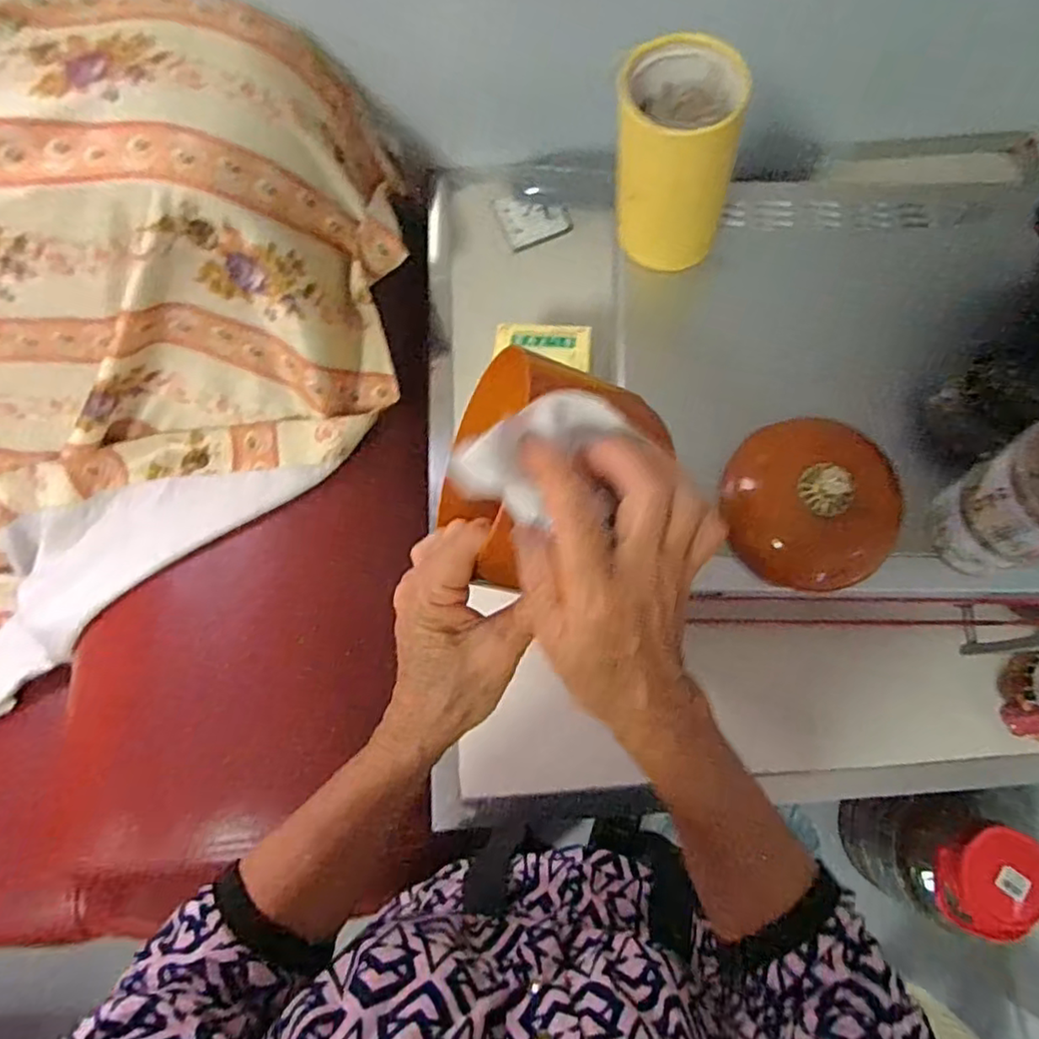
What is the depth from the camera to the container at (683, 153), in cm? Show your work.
Opposite edges: (684, 33), (677, 274)
Physical span parallel to the image plane ≈ 17.5 cm
Span in pixels = √((684 - 677)² + (274 - 33)²) = 241 px
Focal length ≈ 640 px
Depth = focal length × physical span / span in pixels = 640 × 17.5 / 241 = 46.5 cm
